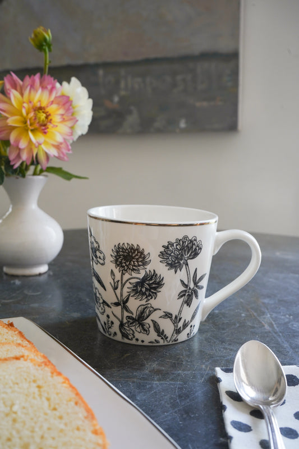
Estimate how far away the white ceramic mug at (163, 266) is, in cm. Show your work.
Endpoints: (90, 263), (260, 263)
Actual span ≈ 17.6 cm
Span in pixels = 260 - 90 = 170 px
Focal length ≈ 390 px
Distance = focal length * actual span / span in pixels = 390 * 17.6 / 170 = 40.4 cm
